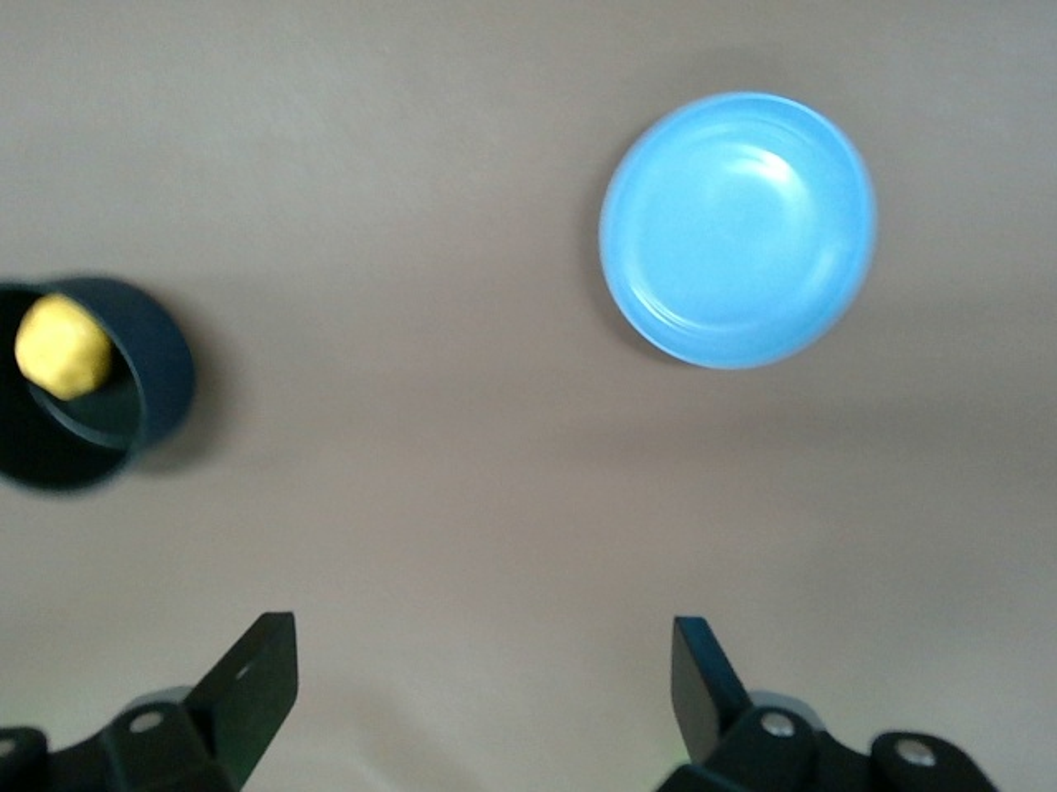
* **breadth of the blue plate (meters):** 0.207
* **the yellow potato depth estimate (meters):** 0.496
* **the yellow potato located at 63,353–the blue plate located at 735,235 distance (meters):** 0.533
